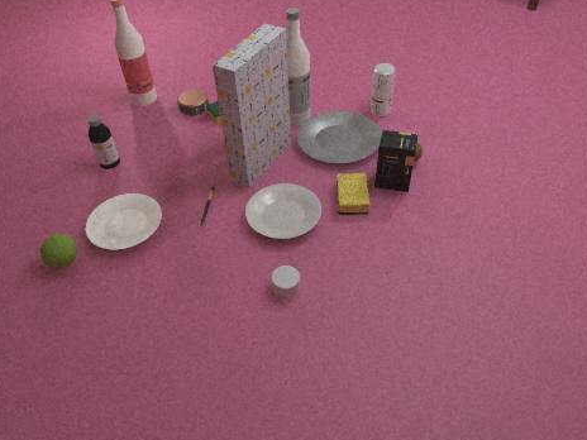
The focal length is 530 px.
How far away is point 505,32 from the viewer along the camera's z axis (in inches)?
65.98

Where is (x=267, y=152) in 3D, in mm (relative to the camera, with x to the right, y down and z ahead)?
(-63, -162, 1248)

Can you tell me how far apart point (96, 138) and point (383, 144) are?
673 mm

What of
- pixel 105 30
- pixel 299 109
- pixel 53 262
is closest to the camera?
pixel 53 262

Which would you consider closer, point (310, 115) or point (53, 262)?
point (53, 262)

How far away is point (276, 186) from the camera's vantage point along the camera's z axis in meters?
1.21

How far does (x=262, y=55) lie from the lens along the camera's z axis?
1.07 m

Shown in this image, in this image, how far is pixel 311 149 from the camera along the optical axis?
4.290 ft

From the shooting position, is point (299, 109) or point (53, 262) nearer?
point (53, 262)

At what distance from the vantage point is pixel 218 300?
1028 mm

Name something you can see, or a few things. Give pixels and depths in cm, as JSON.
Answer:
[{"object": "plate", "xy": [339, 137], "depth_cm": 134.9}, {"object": "sponge", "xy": [352, 194], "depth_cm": 116.8}, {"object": "bottle", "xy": [297, 71], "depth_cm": 127.3}]

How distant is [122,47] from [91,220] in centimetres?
49.5

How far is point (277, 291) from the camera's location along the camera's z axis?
3.339 feet

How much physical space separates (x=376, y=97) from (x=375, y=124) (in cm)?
7.1

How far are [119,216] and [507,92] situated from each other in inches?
42.10

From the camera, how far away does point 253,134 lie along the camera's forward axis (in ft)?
3.80

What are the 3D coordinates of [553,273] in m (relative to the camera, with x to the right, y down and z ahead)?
(0.497, 0.102, 1.050)

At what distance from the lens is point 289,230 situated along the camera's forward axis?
1138mm
